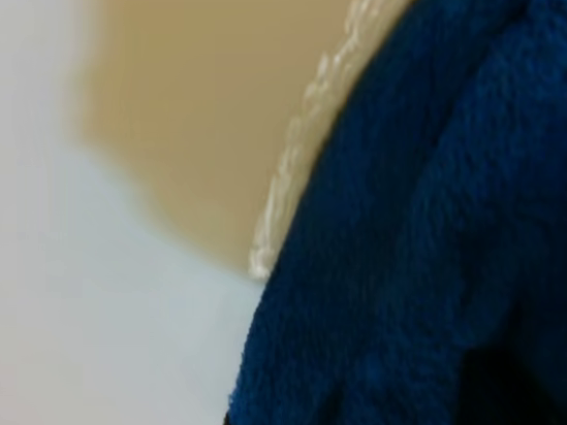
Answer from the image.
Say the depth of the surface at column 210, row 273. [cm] about 14 cm
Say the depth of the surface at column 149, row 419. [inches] about 6 in
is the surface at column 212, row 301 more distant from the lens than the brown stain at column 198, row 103 yes
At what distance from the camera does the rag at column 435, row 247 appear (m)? about 0.12 m
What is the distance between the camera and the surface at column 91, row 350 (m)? about 0.16 m
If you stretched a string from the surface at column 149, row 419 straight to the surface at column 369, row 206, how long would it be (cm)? about 9 cm
